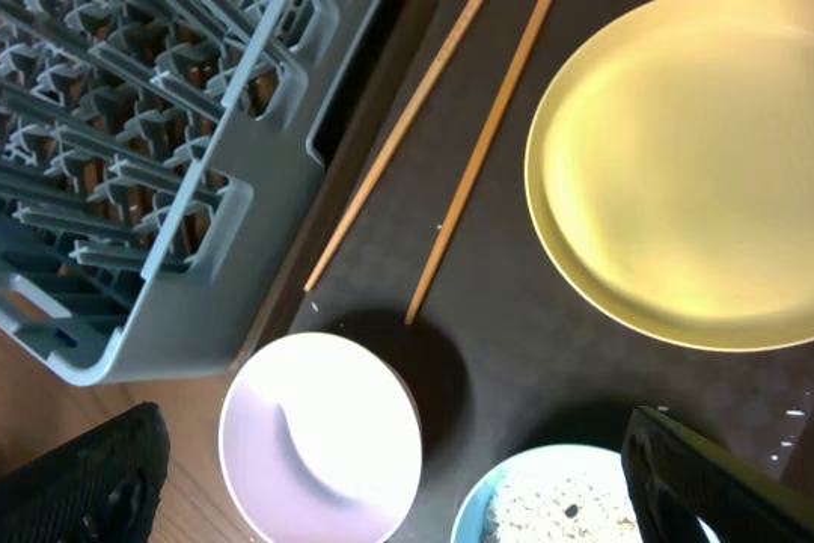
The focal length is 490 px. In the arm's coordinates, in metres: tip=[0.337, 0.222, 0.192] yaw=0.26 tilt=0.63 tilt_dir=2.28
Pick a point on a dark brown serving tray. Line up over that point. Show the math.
Dark brown serving tray: pixel (516, 347)
Going straight down, the gripper lands at: (493, 372)
Offset right in the image ≈ 0.013 m
Offset up in the image ≈ 0.014 m
Image right, in the arm's axes = (cos(yaw), sin(yaw)) = (cos(0.26), sin(0.26)) = (0.966, 0.257)
Image up, in the arm's axes = (-sin(yaw), cos(yaw)) = (-0.257, 0.966)
Move = offset right × image right + offset up × image up = 0.013 × (0.966, 0.257) + 0.014 × (-0.257, 0.966) = (0.009, 0.017) m
Target = tip + move = (0.337, 0.222) + (0.009, 0.017) = (0.346, 0.239) m
Length of the move = √(0.009² + 0.017²) = 0.019 m
Lined up before the move (within 0.02 m)? 0.019 < 0.02, so yes
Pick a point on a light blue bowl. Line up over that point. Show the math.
Light blue bowl: pixel (560, 506)
Going straight down, the gripper lands at: (493, 372)
Offset right in the image ≈ 0.034 m
Offset up in the image ≈ -0.068 m
Image right, in the arm's axes = (cos(yaw), sin(yaw)) = (cos(0.26), sin(0.26)) = (0.966, 0.257)
Image up, in the arm's axes = (-sin(yaw), cos(yaw)) = (-0.257, 0.966)
Move = offset right × image right + offset up × image up = 0.034 × (0.966, 0.257) + (-0.068) × (-0.257, 0.966) = (0.050, -0.057) m
Target = tip + move = (0.337, 0.222) + (0.050, -0.057) = (0.387, 0.165) m
Length of the move = √(0.050² + (-0.057)²) = 0.076 m
Lined up before the move (within 0.02 m)? 0.076 ≥ 0.02, so no
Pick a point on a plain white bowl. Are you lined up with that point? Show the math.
Plain white bowl: pixel (318, 438)
Going straight down, the gripper lands at: (493, 372)
Offset right in the image ≈ -0.108 m
Offset up in the image ≈ -0.043 m
Image right, in the arm's axes = (cos(yaw), sin(yaw)) = (cos(0.26), sin(0.26)) = (0.966, 0.257)
Image up, in the arm's axes = (-sin(yaw), cos(yaw)) = (-0.257, 0.966)
Move = offset right × image right + offset up × image up = -0.108 × (0.966, 0.257) + (-0.043) × (-0.257, 0.966) = (-0.093, -0.069) m
Target = tip + move = (0.337, 0.222) + (-0.093, -0.069) = (0.244, 0.153) m
Length of the move = √((-0.093)² + (-0.069)²) = 0.116 m
Lined up (within 0.02 m)? 0.116 ≥ 0.02, so no
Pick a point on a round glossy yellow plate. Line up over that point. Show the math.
Round glossy yellow plate: pixel (709, 166)
Going straight down, the gripper lands at: (493, 372)
Offset right in the image ≈ 0.115 m
Offset up in the image ≈ 0.109 m
Image right, in the arm's axes = (cos(yaw), sin(yaw)) = (cos(0.26), sin(0.26)) = (0.966, 0.257)
Image up, in the arm's axes = (-sin(yaw), cos(yaw)) = (-0.257, 0.966)
Move = offset right × image right + offset up × image up = 0.115 × (0.966, 0.257) + 0.109 × (-0.257, 0.966) = (0.083, 0.135) m
Target = tip + move = (0.337, 0.222) + (0.083, 0.135) = (0.420, 0.357) m
Length of the move = √(0.083² + 0.135²) = 0.158 m
Lined up before the move (within 0.02 m)? 0.158 ≥ 0.02, so no
